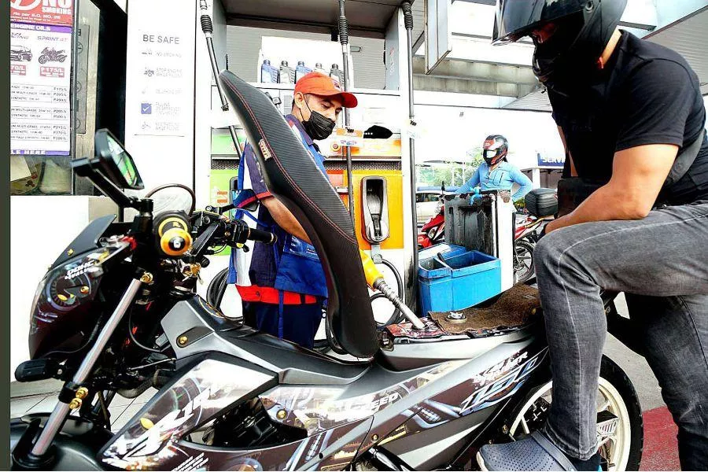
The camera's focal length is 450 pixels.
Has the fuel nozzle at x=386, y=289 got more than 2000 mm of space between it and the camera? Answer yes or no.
No.
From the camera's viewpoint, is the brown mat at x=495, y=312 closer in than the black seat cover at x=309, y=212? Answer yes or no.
No.
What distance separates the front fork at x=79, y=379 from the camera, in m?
Roughly 0.837 m.
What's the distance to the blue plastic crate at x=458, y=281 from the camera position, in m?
Roughly 2.338 m from the viewpoint.
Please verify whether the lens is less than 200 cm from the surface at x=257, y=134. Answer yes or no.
Yes.
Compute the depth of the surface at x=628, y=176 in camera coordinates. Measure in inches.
Roughly 35.5 in from the viewpoint.
